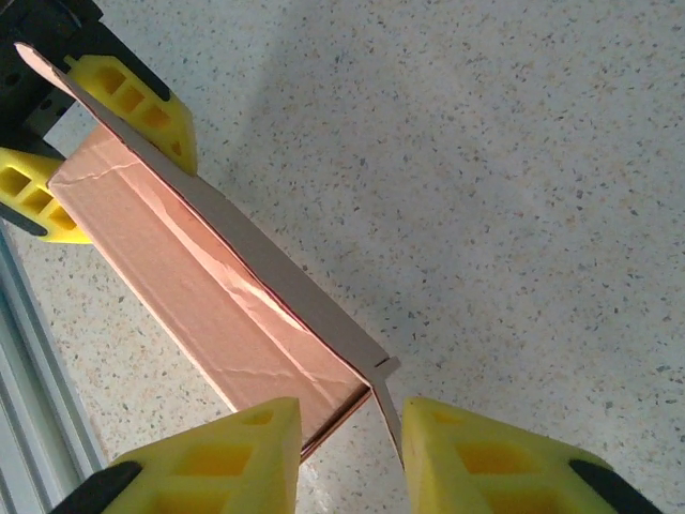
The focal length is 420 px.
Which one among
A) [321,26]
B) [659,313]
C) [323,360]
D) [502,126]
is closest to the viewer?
[323,360]

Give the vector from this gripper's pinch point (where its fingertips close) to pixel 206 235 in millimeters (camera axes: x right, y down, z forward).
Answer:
(-51, -44, 57)

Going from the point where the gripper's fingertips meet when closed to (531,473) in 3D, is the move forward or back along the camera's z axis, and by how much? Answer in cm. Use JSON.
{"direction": "back", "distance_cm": 3.3}

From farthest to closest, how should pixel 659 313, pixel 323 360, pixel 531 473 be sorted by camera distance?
pixel 659 313 → pixel 323 360 → pixel 531 473

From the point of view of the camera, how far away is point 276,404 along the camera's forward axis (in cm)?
8.5

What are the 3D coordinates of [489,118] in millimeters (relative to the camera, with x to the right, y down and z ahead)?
(85, -84, 244)

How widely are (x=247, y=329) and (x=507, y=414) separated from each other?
16.0cm

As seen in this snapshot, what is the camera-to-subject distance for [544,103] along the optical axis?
237 millimetres

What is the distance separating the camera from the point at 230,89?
0.945 feet

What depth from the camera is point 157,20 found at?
0.309 meters

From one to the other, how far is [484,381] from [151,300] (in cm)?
17.5

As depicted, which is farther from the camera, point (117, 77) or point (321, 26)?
point (321, 26)

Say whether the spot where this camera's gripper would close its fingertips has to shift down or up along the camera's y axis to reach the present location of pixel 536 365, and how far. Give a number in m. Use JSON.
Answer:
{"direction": "down", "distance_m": 0.022}

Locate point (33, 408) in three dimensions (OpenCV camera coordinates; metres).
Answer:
(-0.224, 0.106, 0.299)

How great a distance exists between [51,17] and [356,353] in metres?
0.178

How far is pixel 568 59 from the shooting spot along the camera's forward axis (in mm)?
236

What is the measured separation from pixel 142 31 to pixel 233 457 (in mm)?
343

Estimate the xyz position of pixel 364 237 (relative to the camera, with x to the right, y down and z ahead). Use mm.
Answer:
(12, -15, 255)

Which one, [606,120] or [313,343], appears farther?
[606,120]

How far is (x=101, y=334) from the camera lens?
0.295 m

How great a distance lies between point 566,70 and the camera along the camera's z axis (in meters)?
0.236

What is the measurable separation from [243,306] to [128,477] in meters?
0.083

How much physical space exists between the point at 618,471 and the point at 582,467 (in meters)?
0.198

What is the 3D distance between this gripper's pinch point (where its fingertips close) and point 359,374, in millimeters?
34

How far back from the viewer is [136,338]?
28.7 centimetres

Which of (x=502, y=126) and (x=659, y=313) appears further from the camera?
(x=502, y=126)

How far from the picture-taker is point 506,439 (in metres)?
0.070
